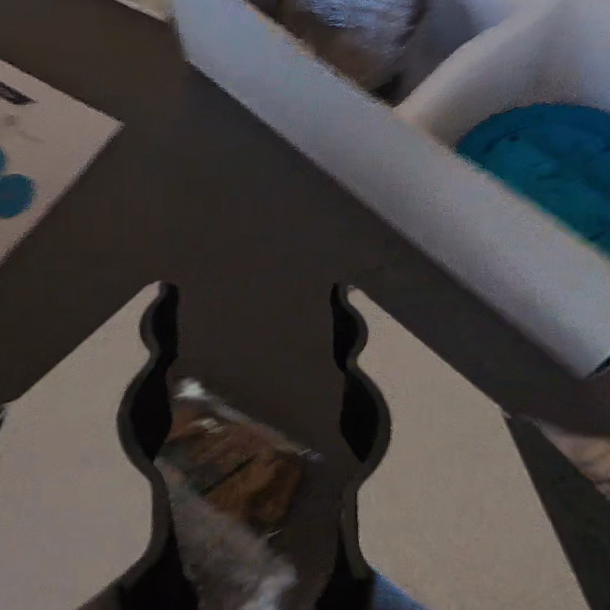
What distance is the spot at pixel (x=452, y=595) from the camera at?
about 6.7 cm

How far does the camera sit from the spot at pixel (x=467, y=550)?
about 7.2 cm

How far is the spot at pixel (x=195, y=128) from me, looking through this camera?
about 41.1 cm

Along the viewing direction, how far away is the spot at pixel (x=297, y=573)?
about 28.1 cm

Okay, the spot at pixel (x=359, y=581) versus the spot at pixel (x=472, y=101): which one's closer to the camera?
the spot at pixel (x=359, y=581)

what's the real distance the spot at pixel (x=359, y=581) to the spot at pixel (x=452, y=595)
about 1.0 cm

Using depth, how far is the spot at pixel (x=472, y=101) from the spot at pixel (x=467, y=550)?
about 32.3 cm

